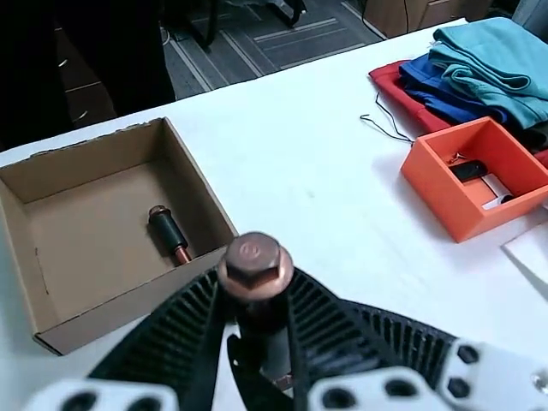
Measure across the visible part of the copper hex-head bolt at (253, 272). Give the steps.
Physical size ~ 2.0 cm
Opposite edges: (239, 298), (273, 238)
Size in pixels = sqrt((273 - 239)**2 + (298 - 238)**2) = 69 px
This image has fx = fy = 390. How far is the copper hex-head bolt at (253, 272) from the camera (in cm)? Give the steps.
Depth = focal length * physical size / size in pixels = 390 * 2.0 / 69 = 11.3 cm
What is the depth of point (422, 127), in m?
0.460
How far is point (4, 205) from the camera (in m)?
0.303
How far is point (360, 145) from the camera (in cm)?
44.0
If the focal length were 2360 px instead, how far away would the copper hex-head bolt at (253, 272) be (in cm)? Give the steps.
Depth = focal length * physical size / size in pixels = 2360 * 2.0 / 69 = 68.4 cm
